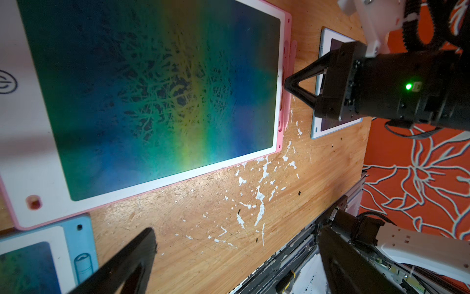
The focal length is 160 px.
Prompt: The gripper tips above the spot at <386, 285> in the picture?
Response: Yes

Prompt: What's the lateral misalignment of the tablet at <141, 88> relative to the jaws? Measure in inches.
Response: Left by 3.2 inches

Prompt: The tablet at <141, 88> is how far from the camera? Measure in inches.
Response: 5.5 inches

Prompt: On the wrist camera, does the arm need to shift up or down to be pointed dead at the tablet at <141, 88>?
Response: Up

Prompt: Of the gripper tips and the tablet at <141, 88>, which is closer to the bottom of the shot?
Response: The gripper tips

